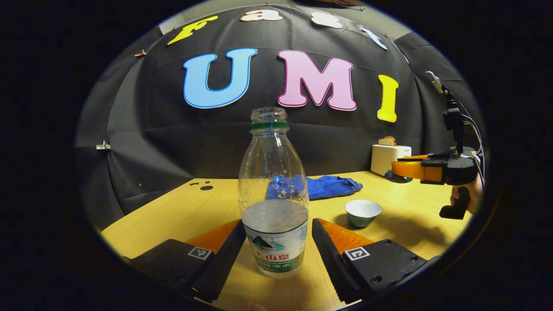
Is the blue cloth at (x=330, y=187) further away from the camera than the wooden table at (x=173, y=216)?
a. Yes b. No

a

Find how much deeper the point at (x=181, y=154) is than the point at (x=206, y=220) in this image.
a. 24.5 cm b. 16.5 cm

a

What depth would a depth sensor at the camera report for the toaster at (x=386, y=157)?
a. 50.4 cm b. 77.2 cm

a

What distance is there between the blue cloth at (x=330, y=187) and the toaster at (x=386, y=157)?
a. 36.0 cm b. 209.8 cm c. 116.6 cm d. 64.8 cm

a

Depth of the point at (x=294, y=73) from the viewer?
a. 44.0 cm b. 22.9 cm

a

Estimate how far from the lens the point at (x=319, y=215) is.
a. 29.6 cm b. 14.3 cm c. 127.3 cm d. 61.4 cm

a

